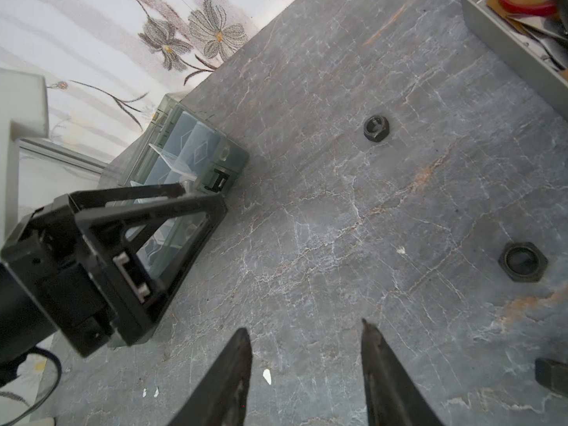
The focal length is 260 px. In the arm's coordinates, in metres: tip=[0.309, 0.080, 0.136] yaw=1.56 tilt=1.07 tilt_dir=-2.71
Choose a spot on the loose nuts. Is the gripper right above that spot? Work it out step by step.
Loose nuts: at (523, 262)
Spot straight below the gripper: (412, 334)
Error right in the image ≈ 0.073 m
Error up in the image ≈ 0.037 m
Image right, in the arm's axes = (cos(yaw), sin(yaw)) = (cos(1.56), sin(1.56)) = (0.011, 1.000)
Image up, in the arm's axes = (-sin(yaw), cos(yaw)) = (-1.000, 0.011)
Move = error right × image right + error up × image up = 0.073 × (0.011, 1.000) + 0.037 × (-1.000, 0.011) = (-0.036, 0.073) m
Goal = tip + move = (0.309, 0.080) + (-0.036, 0.073) = (0.273, 0.153) m
Distance to move = √((-0.036)² + 0.073²) = 0.081 m
Lined up (within 0.02 m)? 0.081 ≥ 0.02, so no
